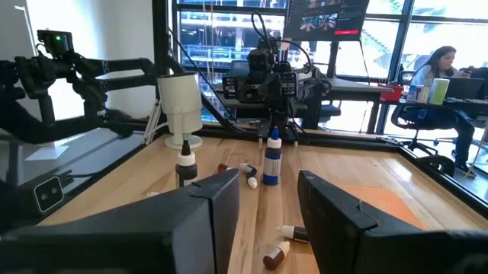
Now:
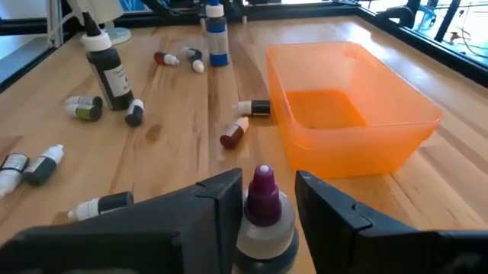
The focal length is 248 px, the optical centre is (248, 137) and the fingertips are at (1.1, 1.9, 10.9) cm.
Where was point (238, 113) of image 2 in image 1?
[281, 235]
